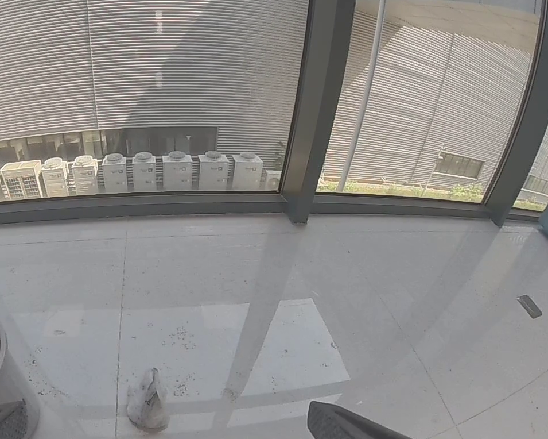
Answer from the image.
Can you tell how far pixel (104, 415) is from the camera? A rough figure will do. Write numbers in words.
Forty-five centimetres.
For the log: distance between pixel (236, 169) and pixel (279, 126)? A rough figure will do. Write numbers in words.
Twenty-three centimetres.
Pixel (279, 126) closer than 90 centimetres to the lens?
No.
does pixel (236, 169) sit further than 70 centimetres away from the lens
Yes.
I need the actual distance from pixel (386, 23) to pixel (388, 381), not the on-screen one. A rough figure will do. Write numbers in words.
One hundred nineteen centimetres.
